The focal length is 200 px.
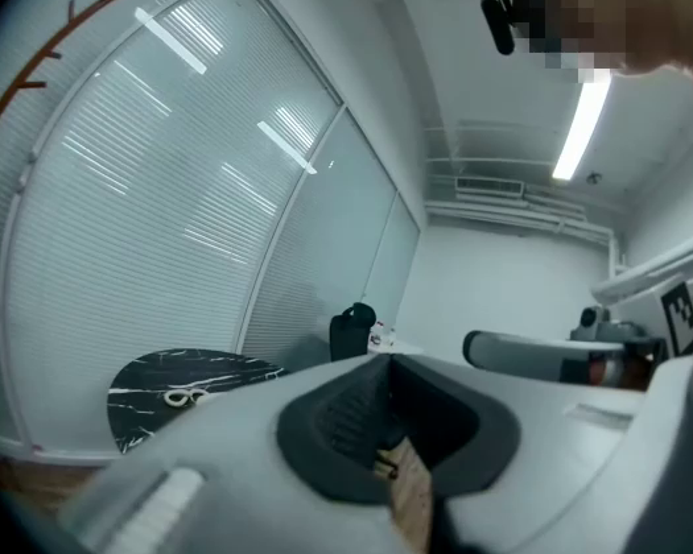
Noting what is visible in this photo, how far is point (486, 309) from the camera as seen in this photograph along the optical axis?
2.12 metres

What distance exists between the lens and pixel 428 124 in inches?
81.55

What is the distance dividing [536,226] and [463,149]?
1.47m

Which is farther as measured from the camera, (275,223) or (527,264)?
(527,264)

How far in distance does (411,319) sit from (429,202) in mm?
1739

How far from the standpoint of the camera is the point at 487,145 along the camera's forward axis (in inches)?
72.15

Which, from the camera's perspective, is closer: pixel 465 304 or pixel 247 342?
pixel 247 342

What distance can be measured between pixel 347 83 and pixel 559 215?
2.91 m

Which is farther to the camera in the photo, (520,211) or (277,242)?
(520,211)

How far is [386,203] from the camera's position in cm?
198.9

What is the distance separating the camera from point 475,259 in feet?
7.68

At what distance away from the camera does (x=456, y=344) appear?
2169mm

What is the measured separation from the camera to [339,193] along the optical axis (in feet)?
4.91

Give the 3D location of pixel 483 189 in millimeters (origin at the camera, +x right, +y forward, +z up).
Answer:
(1937, 2256, 1252)

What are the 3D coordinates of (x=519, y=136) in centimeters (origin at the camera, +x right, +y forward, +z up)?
(200.0, 147.1, 166.7)

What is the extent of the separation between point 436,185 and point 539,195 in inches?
60.95

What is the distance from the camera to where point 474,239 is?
95.27 inches

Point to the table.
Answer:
(177, 389)
